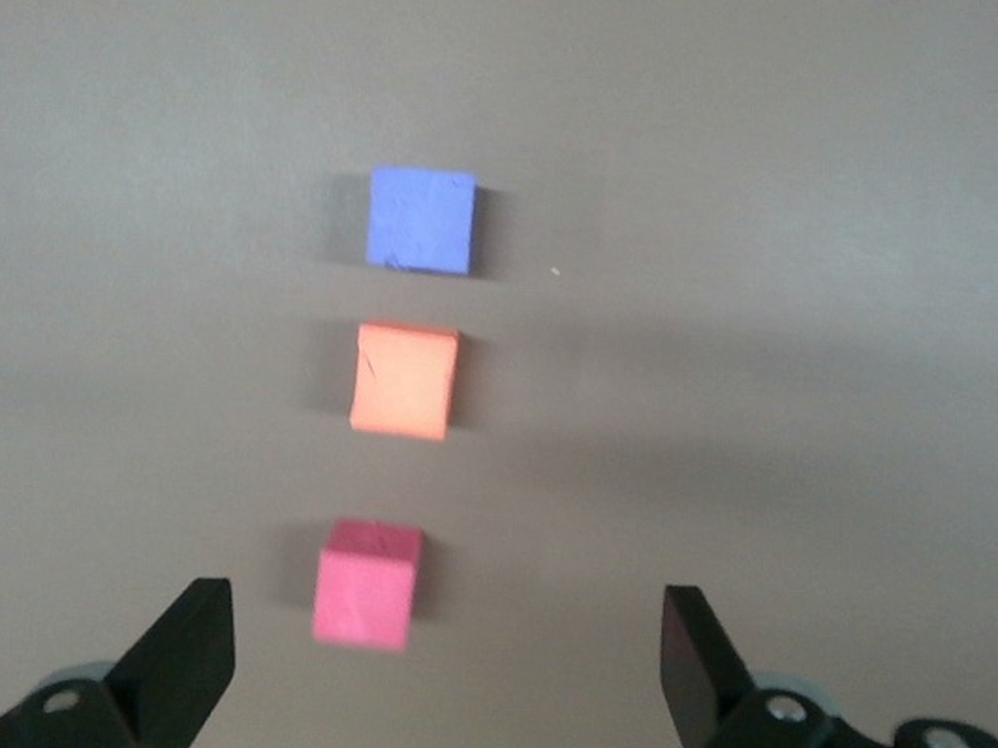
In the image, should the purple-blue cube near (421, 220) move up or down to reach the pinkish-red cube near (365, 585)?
down
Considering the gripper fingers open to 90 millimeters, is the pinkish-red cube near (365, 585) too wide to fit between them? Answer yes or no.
no
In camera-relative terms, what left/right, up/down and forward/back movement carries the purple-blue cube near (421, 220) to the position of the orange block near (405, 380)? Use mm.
left: 11, down: 95 and forward: 10
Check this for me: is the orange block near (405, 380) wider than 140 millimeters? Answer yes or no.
no
